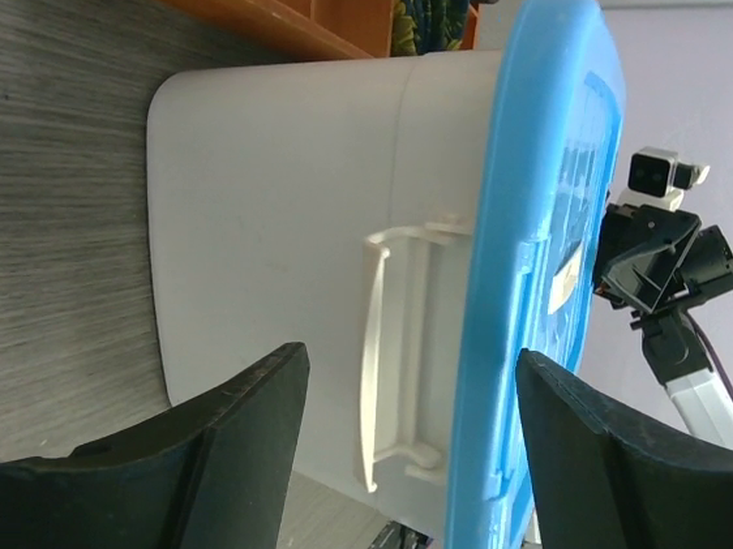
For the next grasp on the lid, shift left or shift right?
right

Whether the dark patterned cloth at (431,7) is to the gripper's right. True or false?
true

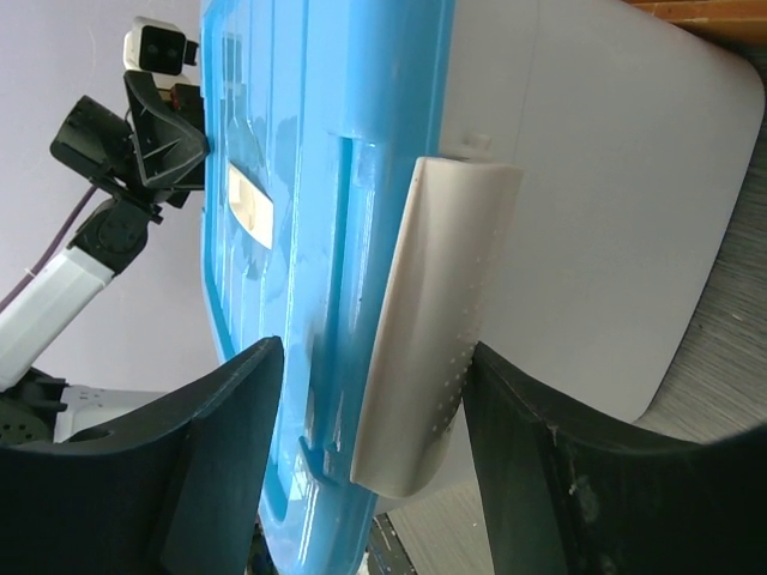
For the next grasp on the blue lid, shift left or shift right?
left

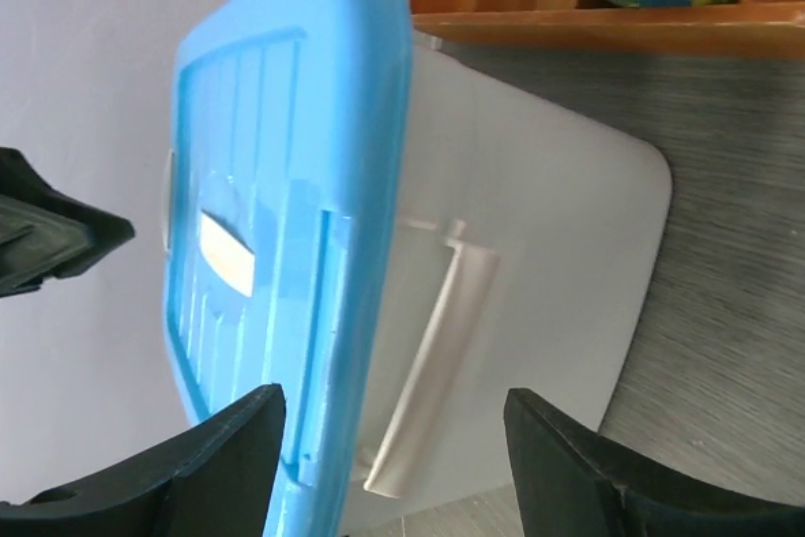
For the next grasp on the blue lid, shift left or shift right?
left

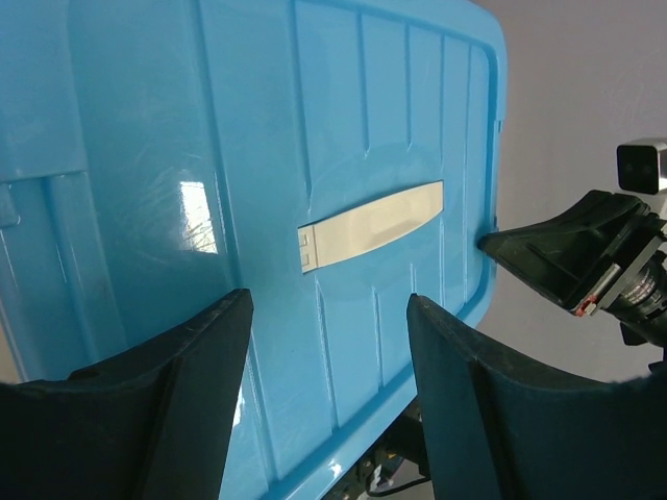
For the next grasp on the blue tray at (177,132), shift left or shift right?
left

